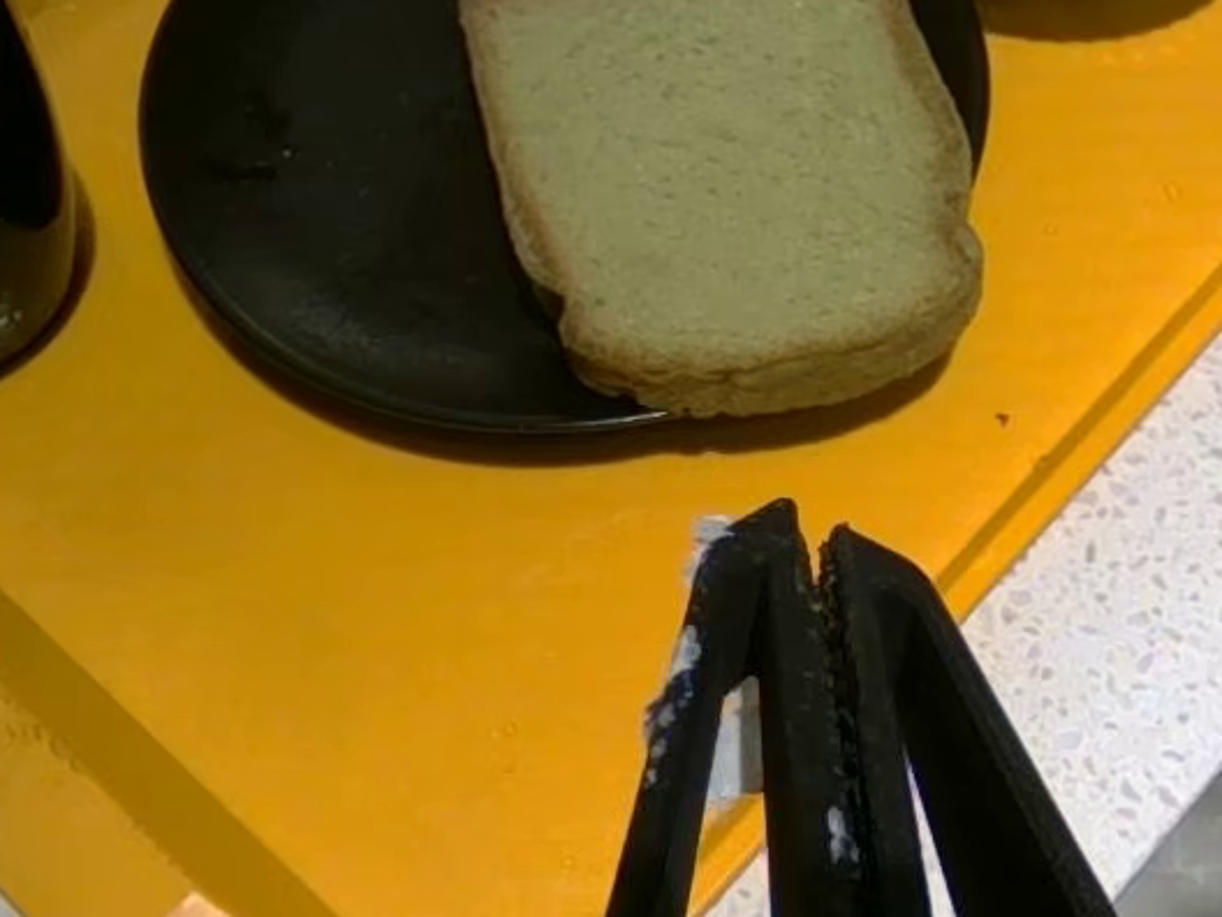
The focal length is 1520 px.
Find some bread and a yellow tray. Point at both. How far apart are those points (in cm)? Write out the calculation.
Bread: at (727, 147), depth ≈ 34.8 cm
Yellow tray: at (234, 644), depth ≈ 32.4 cm
Difference in the image plane ≈ 15.6 cm
Depth difference = 34.8 − 32.4 = 2.4 cm
Total distance = √(difference in the image plane² + depth difference²) = √(15.6² + 2.4²) = 15.8 cm
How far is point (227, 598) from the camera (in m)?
0.328
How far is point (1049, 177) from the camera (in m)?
0.377
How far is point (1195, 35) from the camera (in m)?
0.397
